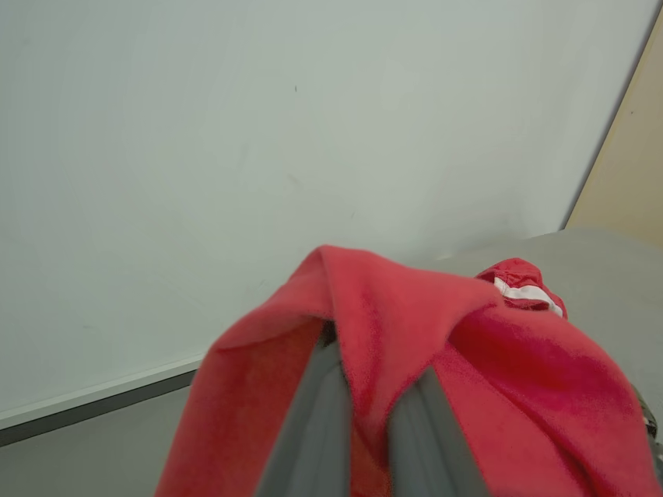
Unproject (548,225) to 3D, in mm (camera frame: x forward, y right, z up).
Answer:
(1564, 936, 101)

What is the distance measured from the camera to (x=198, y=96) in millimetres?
578

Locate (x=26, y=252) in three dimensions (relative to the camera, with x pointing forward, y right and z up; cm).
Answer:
(53.3, -41.8, -0.5)

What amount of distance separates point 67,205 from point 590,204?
1598mm

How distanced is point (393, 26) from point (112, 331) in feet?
2.446

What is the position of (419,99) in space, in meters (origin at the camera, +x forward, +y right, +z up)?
(0.830, 0.195, 0.328)

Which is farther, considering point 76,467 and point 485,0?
point 485,0

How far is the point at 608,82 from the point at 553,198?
451 millimetres

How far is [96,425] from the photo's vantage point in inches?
27.53

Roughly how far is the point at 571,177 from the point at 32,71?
167.8 centimetres

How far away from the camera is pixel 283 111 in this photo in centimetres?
66.6

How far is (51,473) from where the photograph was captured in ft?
1.992

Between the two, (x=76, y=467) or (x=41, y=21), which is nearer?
(x=41, y=21)

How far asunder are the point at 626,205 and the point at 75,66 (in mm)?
1604

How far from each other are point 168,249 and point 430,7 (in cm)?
67.5

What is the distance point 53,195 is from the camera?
52.4 centimetres

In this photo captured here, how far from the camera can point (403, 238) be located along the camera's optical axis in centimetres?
101.5

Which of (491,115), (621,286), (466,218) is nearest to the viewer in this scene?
(621,286)

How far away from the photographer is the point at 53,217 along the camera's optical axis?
0.534 meters

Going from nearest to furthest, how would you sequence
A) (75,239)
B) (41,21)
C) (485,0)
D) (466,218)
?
(41,21) < (75,239) < (485,0) < (466,218)

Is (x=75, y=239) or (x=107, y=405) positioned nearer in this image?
(x=75, y=239)

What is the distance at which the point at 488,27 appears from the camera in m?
0.838

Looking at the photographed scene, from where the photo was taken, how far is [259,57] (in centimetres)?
60.2
